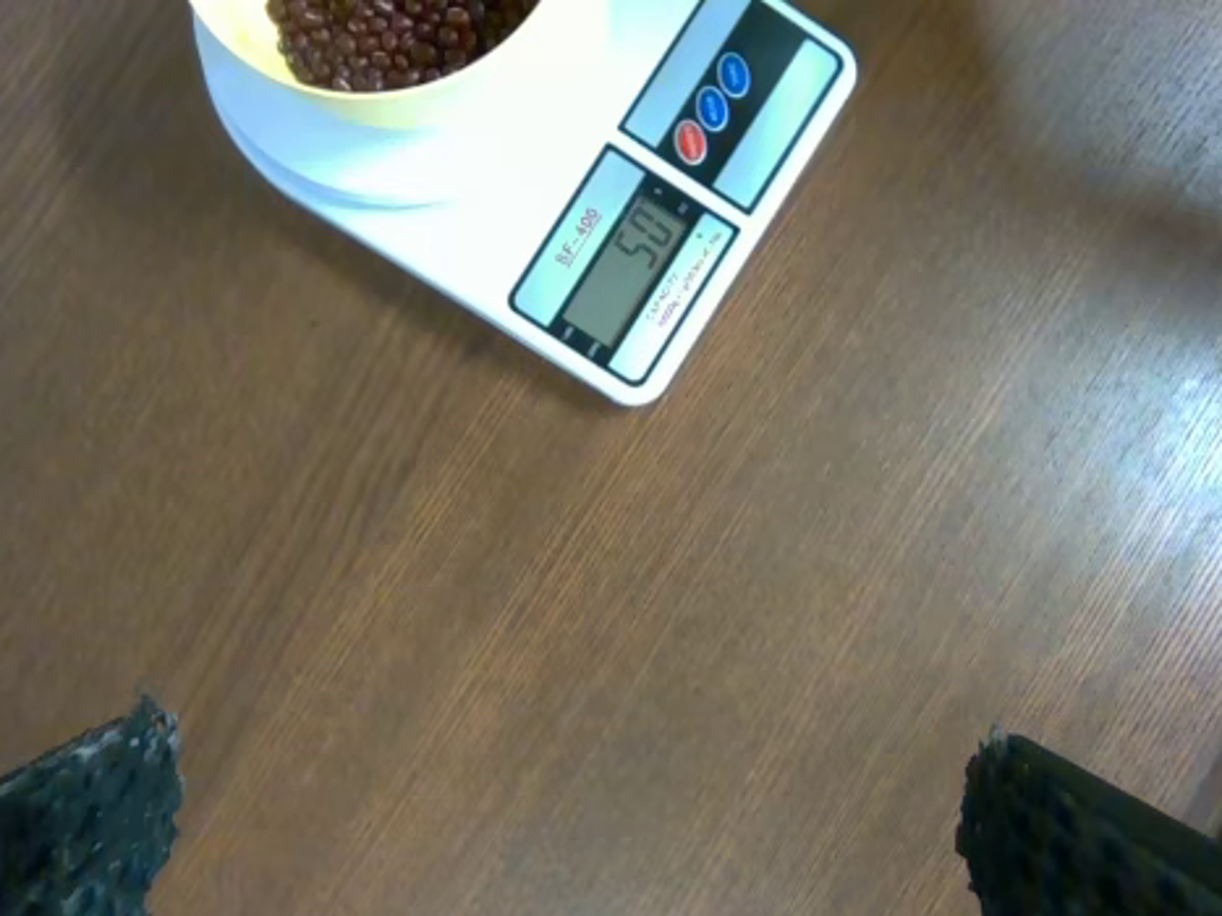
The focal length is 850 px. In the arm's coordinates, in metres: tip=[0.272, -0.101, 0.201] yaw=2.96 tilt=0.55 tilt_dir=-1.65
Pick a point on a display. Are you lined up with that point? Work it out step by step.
Display: at (639, 249)
Spot straight below the gripper: (618, 622)
Error right in the picture ≈ 0.007 m
Error up in the picture ≈ 0.129 m
Picture right, in the arm's axes = (cos(yaw), sin(yaw)) = (cos(2.96), sin(2.96)) = (-0.984, 0.181)
Picture up, in the arm's axes = (-sin(yaw), cos(yaw)) = (-0.181, -0.984)
Move = error right · picture right + error up · picture up = 0.007 · (-0.984, 0.181) + 0.129 · (-0.181, -0.984) = (-0.030, -0.126) m
New position = tip + move = (0.272, -0.101) + (-0.030, -0.126) = (0.242, -0.227) m
Length of the move = √((-0.030)² + (-0.126)²) = 0.130 m
Lined up (within 0.02 m)? 0.130 ≥ 0.02, so no
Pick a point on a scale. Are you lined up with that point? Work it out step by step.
Scale: at (579, 213)
Spot straight below the gripper: (618, 622)
Error right in the picture ≈ -0.014 m
Error up in the picture ≈ 0.142 m
Picture right, in the arm's axes = (cos(yaw), sin(yaw)) = (cos(2.96), sin(2.96)) = (-0.984, 0.181)
Picture up, in the arm's axes = (-sin(yaw), cos(yaw)) = (-0.181, -0.984)
Move = error right · picture right + error up · picture up = -0.014 · (-0.984, 0.181) + 0.142 · (-0.181, -0.984) = (-0.012, -0.142) m
New position = tip + move = (0.272, -0.101) + (-0.012, -0.142) = (0.260, -0.243) m
Length of the move = √((-0.012)² + (-0.142)²) = 0.143 m
Lined up (within 0.02 m)? 0.143 ≥ 0.02, so no
